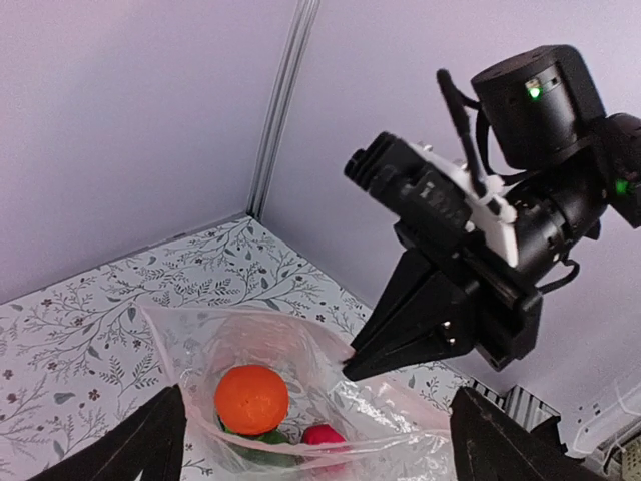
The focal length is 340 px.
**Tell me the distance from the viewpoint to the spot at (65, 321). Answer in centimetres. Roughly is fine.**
About 42 centimetres

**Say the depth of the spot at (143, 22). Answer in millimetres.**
About 390 millimetres

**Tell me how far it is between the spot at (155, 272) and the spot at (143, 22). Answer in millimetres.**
About 423 millimetres

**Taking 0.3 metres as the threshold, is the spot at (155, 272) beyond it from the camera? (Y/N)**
Y

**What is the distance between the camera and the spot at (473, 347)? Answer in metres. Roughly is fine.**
About 0.18 metres

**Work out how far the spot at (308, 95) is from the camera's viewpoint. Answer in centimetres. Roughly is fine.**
About 67 centimetres

